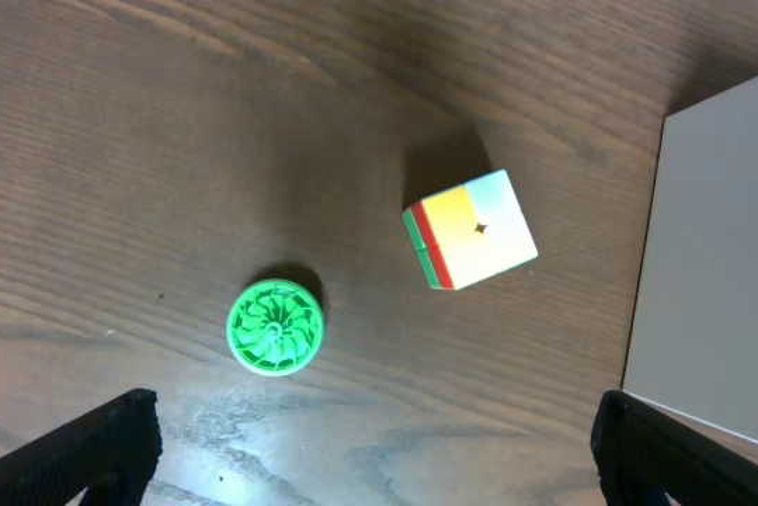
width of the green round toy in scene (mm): 51
